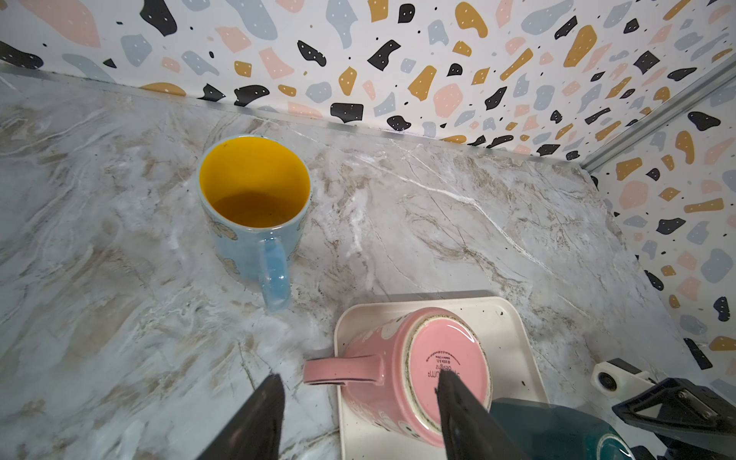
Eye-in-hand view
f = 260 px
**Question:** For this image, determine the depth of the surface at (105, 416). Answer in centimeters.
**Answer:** 20.3 centimeters or so.

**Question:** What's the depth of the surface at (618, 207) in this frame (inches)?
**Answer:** 25.2 inches, roughly.

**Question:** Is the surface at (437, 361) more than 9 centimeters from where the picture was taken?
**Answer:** yes

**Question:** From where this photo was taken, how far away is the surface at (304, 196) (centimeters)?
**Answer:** Roughly 22.4 centimeters.

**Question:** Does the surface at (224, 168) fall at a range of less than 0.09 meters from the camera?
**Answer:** no

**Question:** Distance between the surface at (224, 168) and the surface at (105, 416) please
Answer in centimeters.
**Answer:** ~20.6 centimeters

